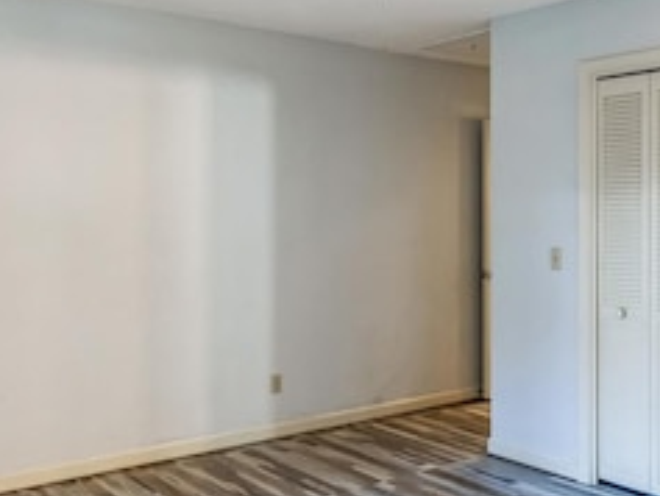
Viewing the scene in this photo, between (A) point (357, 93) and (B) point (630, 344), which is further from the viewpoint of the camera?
(A) point (357, 93)

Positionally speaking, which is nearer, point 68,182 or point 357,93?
point 68,182

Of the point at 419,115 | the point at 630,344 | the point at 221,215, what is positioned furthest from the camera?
the point at 419,115

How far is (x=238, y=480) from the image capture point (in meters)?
4.29

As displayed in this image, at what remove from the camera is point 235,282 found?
4911 millimetres

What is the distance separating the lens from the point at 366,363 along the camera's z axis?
549 centimetres

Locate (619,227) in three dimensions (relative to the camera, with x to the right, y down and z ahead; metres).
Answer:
(1.46, -0.11, 4.00)

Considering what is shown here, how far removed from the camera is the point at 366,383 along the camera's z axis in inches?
216

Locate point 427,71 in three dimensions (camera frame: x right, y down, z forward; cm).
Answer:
(71, -127, 573)

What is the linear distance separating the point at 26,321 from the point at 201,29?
189 cm

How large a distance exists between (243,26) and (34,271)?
1.86 metres

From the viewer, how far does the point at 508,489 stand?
161 inches

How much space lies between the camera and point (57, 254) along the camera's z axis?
14.0 feet

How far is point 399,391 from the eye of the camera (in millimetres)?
5668

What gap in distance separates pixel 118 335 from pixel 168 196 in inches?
32.1

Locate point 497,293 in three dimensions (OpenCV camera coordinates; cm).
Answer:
(98, 26, 467)

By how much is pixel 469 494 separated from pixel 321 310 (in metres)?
1.68

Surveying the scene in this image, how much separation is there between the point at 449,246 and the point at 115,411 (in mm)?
2624

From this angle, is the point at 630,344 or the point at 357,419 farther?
the point at 357,419

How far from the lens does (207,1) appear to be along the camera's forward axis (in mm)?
4311

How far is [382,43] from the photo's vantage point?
528 centimetres

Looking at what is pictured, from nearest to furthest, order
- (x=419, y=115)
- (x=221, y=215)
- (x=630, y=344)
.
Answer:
(x=630, y=344), (x=221, y=215), (x=419, y=115)

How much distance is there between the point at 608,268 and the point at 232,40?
253cm
